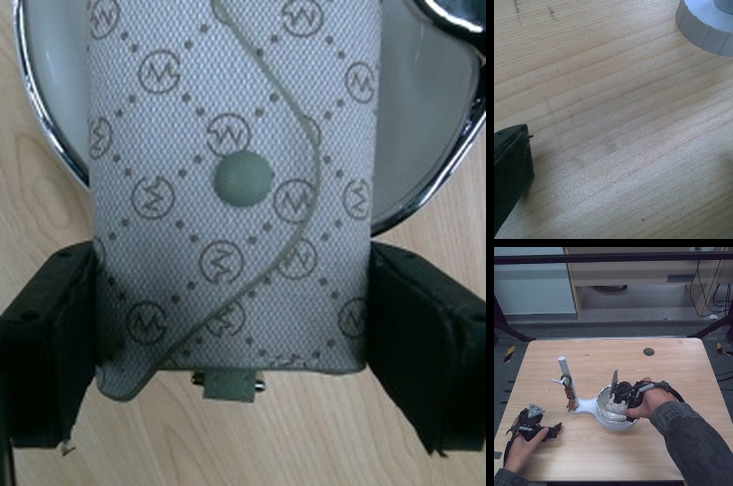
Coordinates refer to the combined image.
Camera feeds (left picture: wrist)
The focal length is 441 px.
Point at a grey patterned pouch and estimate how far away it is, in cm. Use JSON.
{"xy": [234, 183], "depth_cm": 8.2}
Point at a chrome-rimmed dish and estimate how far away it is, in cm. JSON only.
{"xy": [474, 112], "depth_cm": 10.6}
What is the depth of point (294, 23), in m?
0.079
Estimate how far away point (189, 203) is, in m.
0.084
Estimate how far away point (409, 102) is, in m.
0.119
